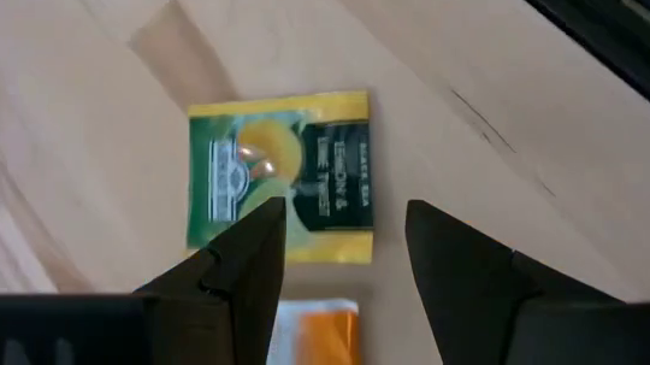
- In the wrist camera image, what side-to-side and up-down translation aligns the tool tip with the white-orange sachet near x=318, y=333? Measure in centimetres. A rough figure will do. Write numbers in words.
- One centimetre to the left / six centimetres down.
- Guess how far the green-yellow sachet near x=282, y=176 is from the lens. Measure in centimetres. A rough figure will do. Write numbers in words.
- Sixteen centimetres.
- Is the green-yellow sachet near x=282, y=176 on the gripper's right or left side?
- Left.
